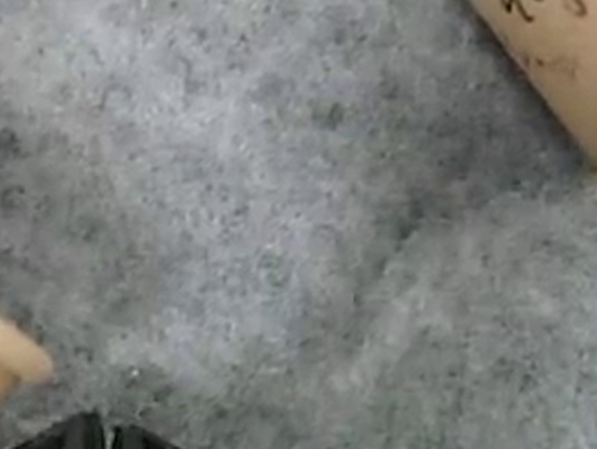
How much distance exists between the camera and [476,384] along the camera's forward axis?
16.1 centimetres

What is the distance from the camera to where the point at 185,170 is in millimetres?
153

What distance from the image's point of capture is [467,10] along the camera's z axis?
0.18 meters

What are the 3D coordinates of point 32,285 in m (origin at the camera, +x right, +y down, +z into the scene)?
(-0.037, 0.008, 0.141)

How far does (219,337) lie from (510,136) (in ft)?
0.20

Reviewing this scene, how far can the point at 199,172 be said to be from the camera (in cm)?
15.3

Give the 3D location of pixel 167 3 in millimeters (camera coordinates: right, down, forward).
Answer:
(-20, -34, 157)

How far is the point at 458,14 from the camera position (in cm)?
17.5

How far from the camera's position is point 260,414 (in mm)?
148

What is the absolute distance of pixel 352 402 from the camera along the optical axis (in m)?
0.15

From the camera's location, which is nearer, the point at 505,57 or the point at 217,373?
the point at 217,373

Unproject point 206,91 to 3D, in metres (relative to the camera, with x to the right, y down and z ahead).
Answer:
(-0.014, -0.020, 0.156)

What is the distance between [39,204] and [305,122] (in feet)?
0.14

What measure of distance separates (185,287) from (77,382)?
2.1cm

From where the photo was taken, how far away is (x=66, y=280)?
0.14 m

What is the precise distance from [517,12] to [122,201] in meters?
0.06

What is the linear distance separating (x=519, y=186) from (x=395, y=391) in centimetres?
4.0

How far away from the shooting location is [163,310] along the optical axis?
5.77 inches
